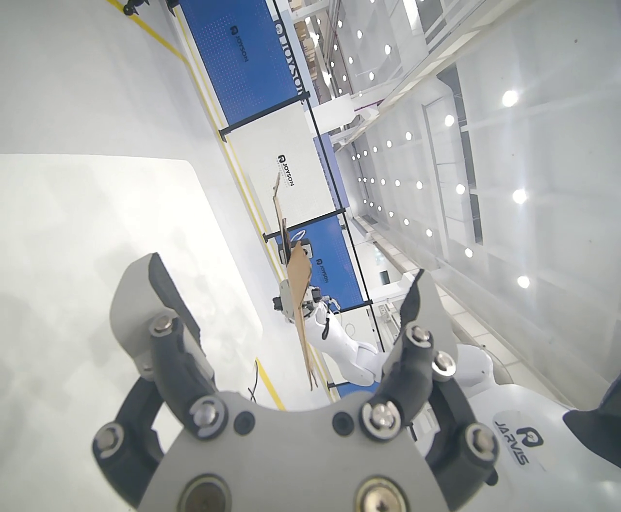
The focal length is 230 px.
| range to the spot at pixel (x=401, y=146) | 19.8 ft. |
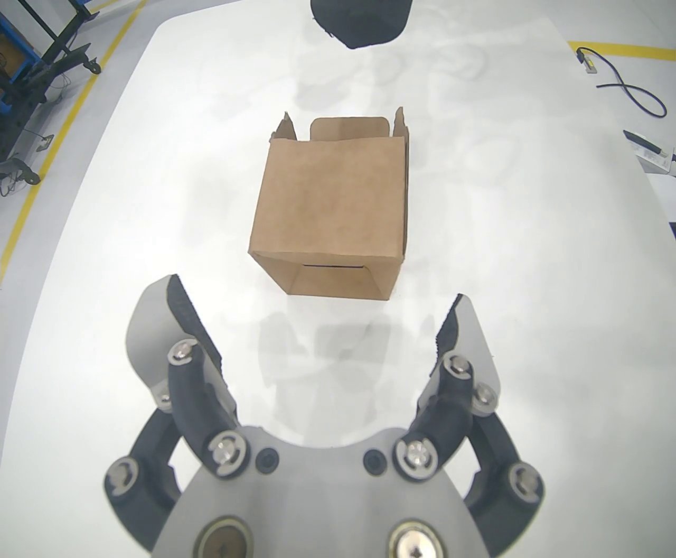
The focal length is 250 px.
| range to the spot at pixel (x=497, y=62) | 0.9 ft. |
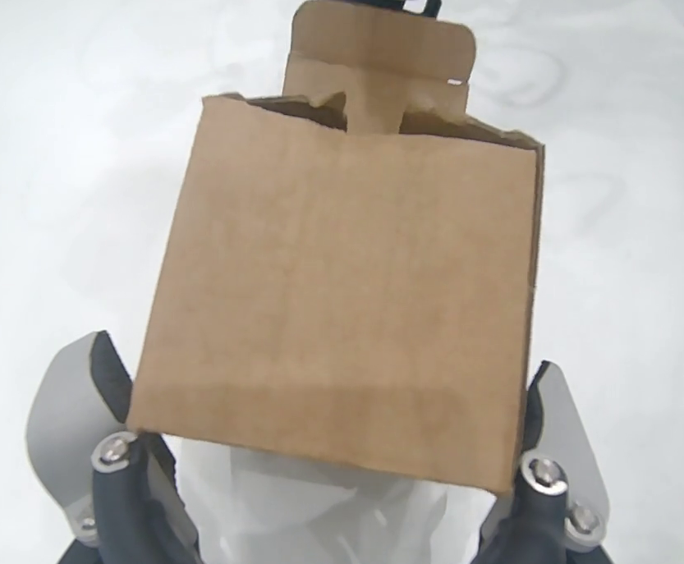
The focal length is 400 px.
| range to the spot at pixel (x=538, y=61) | 0.9 ft. |
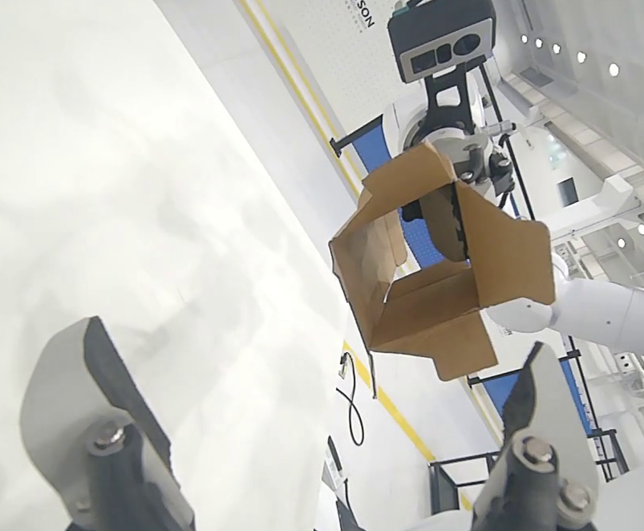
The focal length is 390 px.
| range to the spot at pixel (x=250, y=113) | 7.1 ft. |
